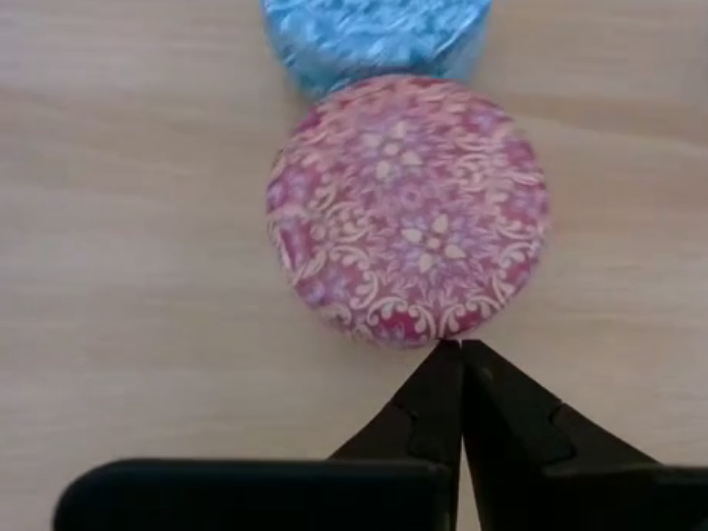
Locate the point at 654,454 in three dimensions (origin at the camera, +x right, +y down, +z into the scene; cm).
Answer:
(8.3, 5.2, 12.7)

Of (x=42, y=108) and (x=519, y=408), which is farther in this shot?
(x=42, y=108)

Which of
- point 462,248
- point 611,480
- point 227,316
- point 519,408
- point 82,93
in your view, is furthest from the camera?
point 82,93

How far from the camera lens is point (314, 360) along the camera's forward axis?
138 millimetres

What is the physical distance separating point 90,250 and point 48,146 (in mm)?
36

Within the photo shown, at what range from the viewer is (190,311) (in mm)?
144

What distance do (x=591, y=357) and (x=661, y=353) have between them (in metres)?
0.021

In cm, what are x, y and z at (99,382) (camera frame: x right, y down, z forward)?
(-6.7, 3.1, 14.0)

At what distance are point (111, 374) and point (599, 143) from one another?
0.159 metres

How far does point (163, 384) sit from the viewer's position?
0.139m

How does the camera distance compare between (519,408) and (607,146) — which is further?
(607,146)

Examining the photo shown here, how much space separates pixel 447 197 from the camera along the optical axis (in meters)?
0.104

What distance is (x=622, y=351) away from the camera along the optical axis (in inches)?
5.30

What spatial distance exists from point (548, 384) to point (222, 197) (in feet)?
0.356

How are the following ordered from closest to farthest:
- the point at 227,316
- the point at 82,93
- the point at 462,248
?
the point at 462,248 < the point at 227,316 < the point at 82,93

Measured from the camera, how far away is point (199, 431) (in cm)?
13.5

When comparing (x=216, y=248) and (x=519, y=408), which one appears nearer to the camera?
(x=519, y=408)

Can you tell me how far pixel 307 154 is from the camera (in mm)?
110

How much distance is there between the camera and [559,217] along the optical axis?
14.6cm

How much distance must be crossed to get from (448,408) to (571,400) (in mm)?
78

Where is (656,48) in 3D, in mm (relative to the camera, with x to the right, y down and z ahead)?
(104, -75, 161)

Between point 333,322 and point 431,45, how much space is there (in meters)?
0.071

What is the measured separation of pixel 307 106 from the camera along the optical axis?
0.159 m
